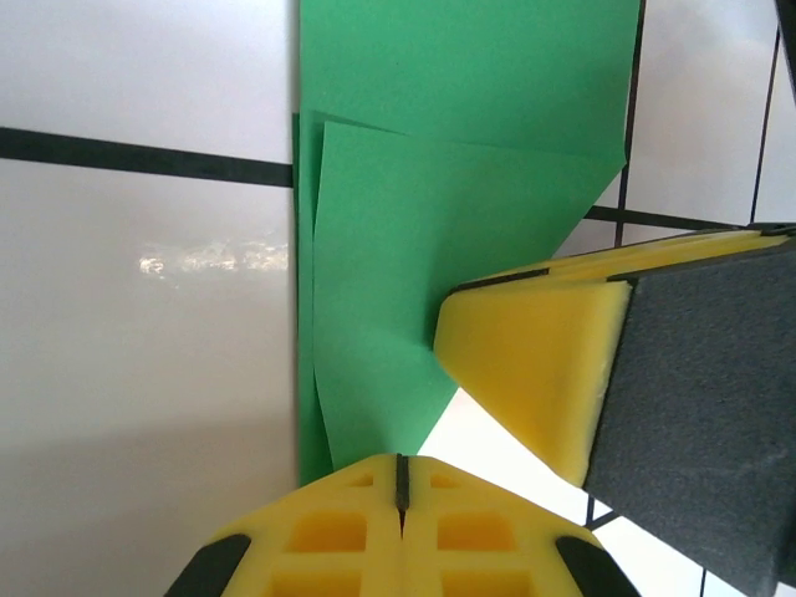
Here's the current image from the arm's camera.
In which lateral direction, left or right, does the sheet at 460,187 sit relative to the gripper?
Right.

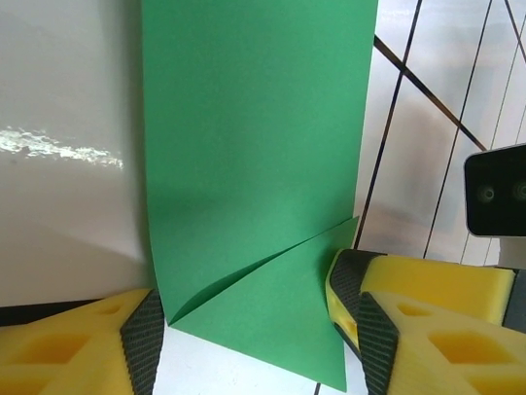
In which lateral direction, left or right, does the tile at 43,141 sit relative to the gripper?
Left.

